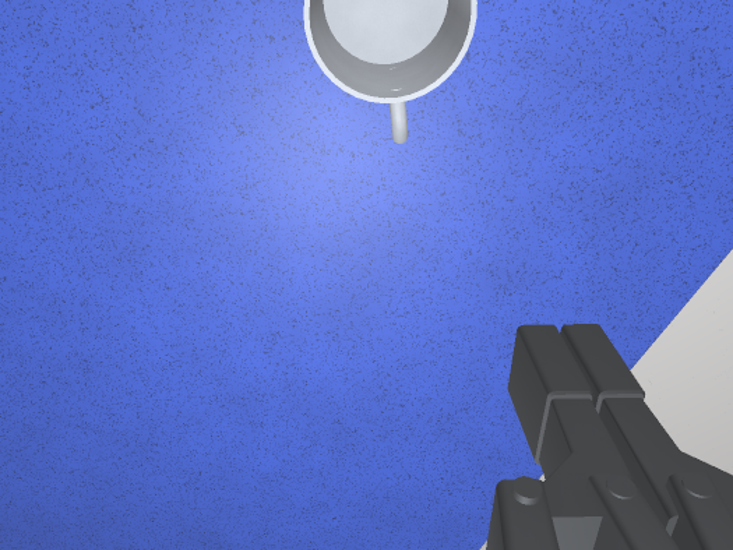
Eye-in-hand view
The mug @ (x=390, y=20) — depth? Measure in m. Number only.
0.430
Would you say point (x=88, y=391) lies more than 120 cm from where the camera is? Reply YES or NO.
NO
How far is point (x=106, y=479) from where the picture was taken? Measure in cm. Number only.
65.0
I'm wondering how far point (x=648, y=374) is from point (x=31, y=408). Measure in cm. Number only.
150.1
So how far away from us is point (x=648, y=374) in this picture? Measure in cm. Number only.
165.0
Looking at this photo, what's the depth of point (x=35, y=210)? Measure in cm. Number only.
50.2
